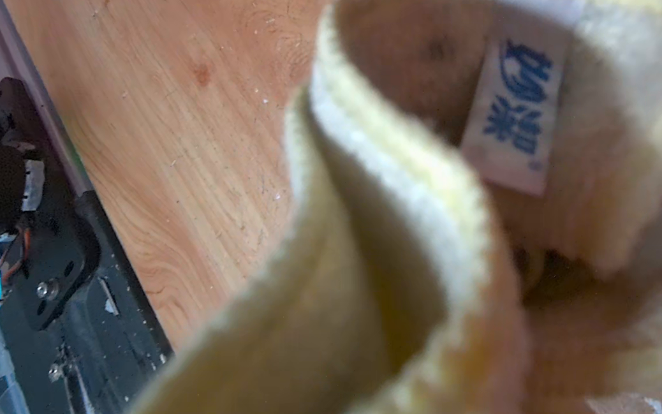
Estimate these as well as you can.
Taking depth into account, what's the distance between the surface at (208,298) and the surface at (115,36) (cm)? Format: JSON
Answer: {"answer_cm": 20.9}
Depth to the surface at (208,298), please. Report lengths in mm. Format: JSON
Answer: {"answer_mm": 284}
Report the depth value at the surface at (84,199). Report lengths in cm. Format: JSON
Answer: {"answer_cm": 36.7}
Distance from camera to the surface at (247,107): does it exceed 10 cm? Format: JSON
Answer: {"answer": true}
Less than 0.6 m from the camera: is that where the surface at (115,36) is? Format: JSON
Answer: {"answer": true}
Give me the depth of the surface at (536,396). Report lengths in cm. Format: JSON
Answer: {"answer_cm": 7.6}
